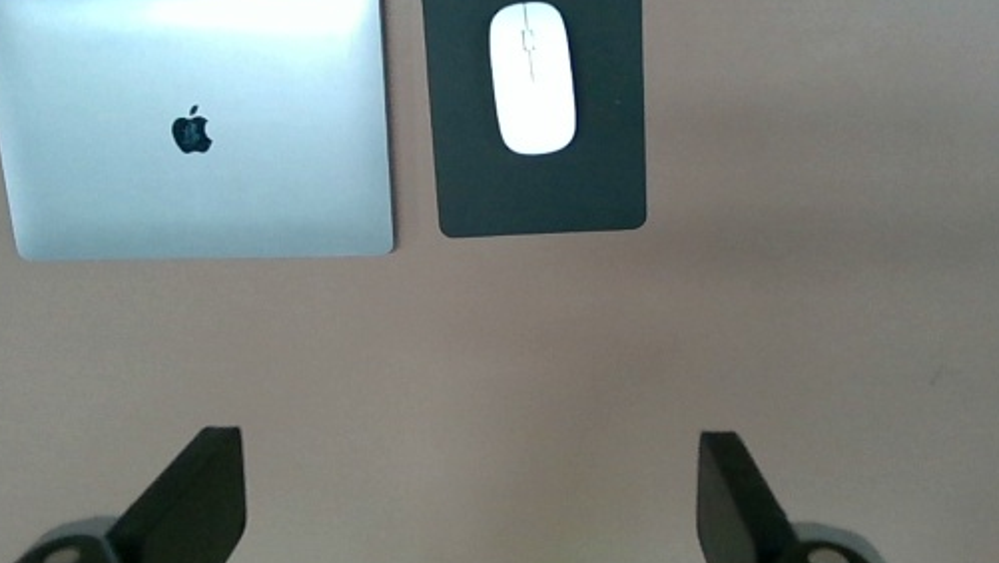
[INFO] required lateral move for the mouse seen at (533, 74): right
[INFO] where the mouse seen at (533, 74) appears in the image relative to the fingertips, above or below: above
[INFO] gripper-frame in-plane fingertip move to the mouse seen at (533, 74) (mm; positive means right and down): [20, -102]
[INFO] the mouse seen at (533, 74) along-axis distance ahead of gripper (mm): 408
